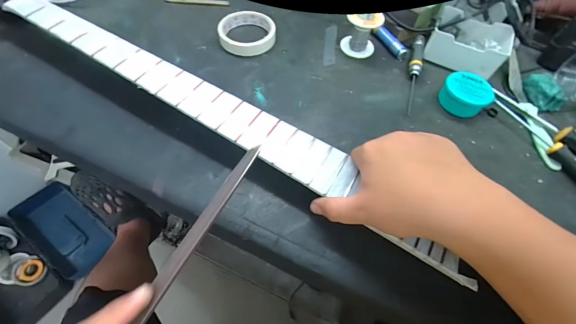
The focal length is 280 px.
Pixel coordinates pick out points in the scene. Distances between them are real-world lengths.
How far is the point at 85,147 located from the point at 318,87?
323 mm

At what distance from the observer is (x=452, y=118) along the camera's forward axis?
0.40 m

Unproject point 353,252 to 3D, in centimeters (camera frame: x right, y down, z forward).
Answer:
(6.8, 9.4, 29.5)

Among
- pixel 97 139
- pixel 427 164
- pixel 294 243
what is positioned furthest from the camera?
pixel 97 139

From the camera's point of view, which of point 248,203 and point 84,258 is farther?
point 84,258

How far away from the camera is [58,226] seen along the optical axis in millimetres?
1002

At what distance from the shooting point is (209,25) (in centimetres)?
47.4

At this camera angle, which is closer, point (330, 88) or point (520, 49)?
point (330, 88)

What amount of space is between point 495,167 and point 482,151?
24 millimetres

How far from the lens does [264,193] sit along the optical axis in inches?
12.91

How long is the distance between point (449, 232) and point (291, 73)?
30.7 centimetres

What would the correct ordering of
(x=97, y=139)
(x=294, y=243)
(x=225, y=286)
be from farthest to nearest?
(x=225, y=286), (x=97, y=139), (x=294, y=243)

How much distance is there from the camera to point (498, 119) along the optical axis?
0.40m

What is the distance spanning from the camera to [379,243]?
0.964 ft

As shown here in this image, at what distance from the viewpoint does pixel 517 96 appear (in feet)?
1.40

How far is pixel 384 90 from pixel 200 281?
0.86 meters

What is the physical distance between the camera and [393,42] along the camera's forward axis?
0.45 meters

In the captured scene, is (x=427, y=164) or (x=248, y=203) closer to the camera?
(x=427, y=164)

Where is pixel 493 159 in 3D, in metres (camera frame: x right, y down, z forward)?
(0.265, -0.004, 0.367)

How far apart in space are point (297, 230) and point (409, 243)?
0.371 feet

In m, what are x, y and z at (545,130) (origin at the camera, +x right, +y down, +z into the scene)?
(0.349, -0.043, 0.385)

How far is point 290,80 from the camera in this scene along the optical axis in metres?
0.42

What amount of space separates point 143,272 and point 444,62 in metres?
0.76
